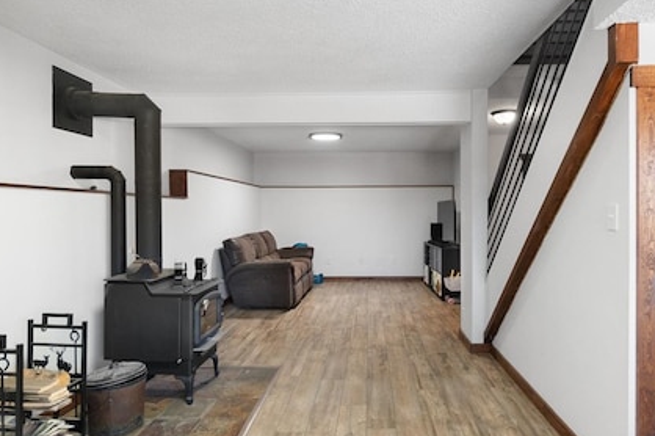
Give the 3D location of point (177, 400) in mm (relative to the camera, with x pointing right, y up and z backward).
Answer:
(-1049, -1305, -3040)

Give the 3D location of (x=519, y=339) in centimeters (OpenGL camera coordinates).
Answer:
(147, -92, -299)

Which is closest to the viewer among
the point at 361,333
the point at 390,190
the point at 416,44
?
the point at 416,44

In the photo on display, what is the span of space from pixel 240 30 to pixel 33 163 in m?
1.53

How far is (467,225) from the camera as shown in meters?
3.91

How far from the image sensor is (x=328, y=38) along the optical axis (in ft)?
8.40

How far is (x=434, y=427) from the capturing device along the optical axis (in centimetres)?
247

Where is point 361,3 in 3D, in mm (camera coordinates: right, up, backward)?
(184, 1095, -2110)

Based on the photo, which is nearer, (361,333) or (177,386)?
(177,386)

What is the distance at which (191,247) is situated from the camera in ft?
16.9

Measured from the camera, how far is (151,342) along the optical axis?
2.96 metres

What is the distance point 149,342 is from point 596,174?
9.69ft

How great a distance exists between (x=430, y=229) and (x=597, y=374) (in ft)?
20.0

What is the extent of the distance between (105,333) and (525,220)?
119 inches

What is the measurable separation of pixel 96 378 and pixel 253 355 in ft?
5.26

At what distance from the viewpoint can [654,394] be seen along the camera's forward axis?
1.64 metres

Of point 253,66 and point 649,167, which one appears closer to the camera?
point 649,167

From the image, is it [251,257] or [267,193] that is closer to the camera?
[251,257]

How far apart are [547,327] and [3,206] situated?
329 centimetres

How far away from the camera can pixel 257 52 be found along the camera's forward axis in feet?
9.32

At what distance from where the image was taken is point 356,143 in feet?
23.0

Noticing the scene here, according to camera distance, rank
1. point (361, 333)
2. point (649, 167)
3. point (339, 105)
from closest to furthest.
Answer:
1. point (649, 167)
2. point (339, 105)
3. point (361, 333)

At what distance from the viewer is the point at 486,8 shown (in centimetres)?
211
